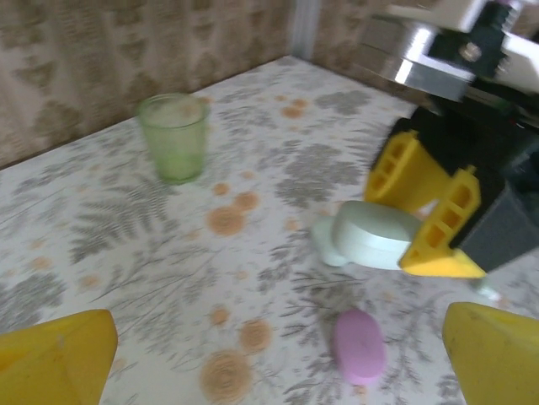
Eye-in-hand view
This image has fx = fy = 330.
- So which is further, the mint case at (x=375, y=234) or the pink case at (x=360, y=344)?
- the pink case
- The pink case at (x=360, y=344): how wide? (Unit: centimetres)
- 4.4 centimetres
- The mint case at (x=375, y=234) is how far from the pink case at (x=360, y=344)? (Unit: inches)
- 5.6 inches
